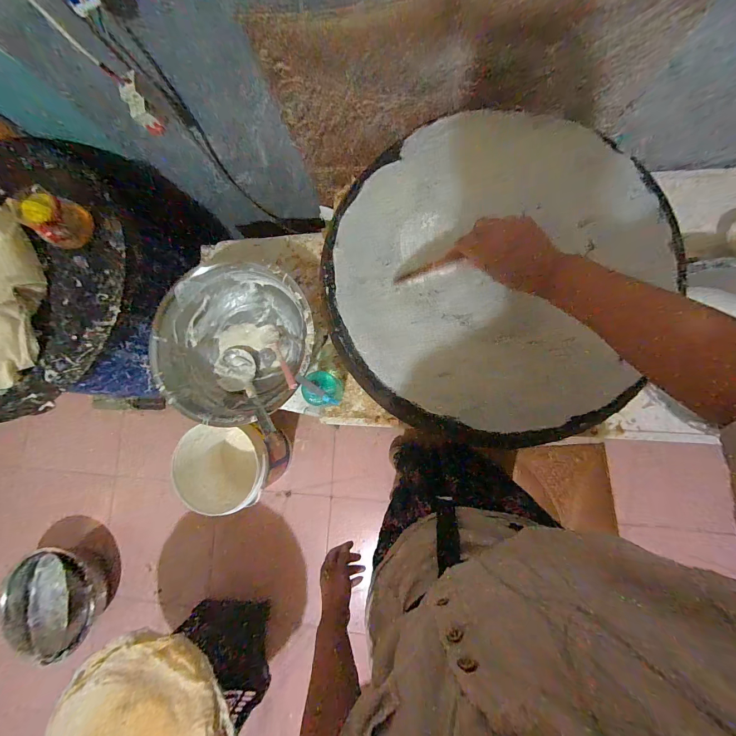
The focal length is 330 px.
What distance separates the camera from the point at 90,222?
0.690 meters

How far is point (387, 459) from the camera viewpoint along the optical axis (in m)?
1.392

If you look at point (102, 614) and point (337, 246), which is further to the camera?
point (102, 614)

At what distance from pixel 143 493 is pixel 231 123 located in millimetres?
1586

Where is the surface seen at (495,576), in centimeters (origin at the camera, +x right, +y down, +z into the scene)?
(16.3, 26.6, 41.9)

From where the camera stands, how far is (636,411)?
70.8cm

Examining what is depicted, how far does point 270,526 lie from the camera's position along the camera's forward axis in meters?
1.395

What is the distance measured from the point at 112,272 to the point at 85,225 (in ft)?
0.326

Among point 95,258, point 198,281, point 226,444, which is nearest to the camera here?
point 95,258

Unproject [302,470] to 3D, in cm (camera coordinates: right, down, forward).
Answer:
(-28.2, 44.1, 141.5)

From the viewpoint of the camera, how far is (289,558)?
137.2cm

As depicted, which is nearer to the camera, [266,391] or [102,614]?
[266,391]

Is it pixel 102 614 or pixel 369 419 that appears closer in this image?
pixel 369 419

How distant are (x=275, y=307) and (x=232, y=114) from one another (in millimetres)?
442

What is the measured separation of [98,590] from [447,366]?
5.773 feet

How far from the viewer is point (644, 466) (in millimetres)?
724

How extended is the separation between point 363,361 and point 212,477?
104.5 centimetres

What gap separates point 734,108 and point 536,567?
3.110ft

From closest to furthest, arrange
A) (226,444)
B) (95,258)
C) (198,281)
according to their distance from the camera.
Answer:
(95,258) → (198,281) → (226,444)

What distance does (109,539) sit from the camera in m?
1.468

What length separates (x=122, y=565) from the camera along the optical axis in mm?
1485

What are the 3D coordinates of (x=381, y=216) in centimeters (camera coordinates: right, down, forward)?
(2.3, -25.7, 55.7)

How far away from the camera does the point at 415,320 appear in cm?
52.2
